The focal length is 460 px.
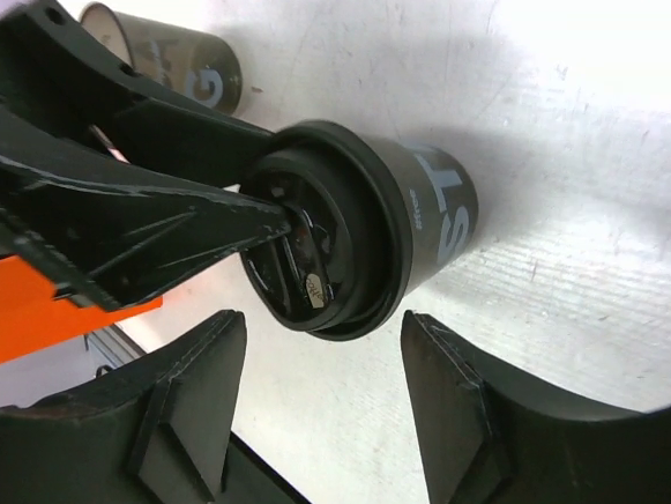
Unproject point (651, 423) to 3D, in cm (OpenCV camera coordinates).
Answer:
(2.8, 1.5, 4.2)

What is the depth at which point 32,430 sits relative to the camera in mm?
42

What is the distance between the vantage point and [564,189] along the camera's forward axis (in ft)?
0.677

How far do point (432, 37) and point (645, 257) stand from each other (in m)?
0.143

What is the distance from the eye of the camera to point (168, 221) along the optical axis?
0.559 feet

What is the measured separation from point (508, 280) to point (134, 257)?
0.586 ft

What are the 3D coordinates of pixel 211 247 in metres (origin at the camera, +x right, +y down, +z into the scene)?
(-0.050, -0.002, 0.185)

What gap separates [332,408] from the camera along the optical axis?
0.358m

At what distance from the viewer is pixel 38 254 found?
0.163 meters

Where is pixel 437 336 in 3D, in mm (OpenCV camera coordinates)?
(25, 21, 112)

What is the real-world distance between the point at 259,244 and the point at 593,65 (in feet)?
0.515

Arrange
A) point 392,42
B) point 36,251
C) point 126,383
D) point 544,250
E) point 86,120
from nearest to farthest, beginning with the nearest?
point 126,383 → point 36,251 → point 86,120 → point 544,250 → point 392,42

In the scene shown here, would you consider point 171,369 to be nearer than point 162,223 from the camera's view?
Yes

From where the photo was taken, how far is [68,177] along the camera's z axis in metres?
0.144

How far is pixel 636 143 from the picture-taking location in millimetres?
184

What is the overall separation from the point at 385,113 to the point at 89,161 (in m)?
0.163

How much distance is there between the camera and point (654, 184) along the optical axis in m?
0.183

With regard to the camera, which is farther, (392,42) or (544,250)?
(392,42)

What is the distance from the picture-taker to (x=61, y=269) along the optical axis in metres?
0.167

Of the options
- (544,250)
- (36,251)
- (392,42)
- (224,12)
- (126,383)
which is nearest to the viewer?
(126,383)

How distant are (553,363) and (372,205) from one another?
0.140 m

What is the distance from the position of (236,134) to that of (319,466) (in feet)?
0.991

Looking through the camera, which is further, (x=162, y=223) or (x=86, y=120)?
(x=86, y=120)
